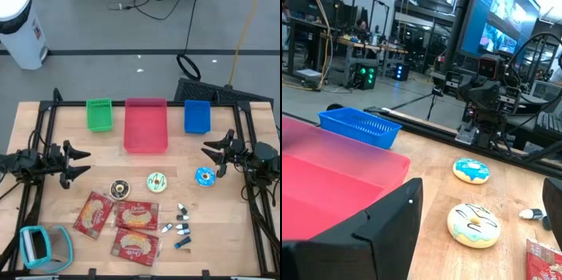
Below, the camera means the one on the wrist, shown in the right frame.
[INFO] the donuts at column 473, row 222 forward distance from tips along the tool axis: 214 mm
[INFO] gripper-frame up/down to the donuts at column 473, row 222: 183 mm down
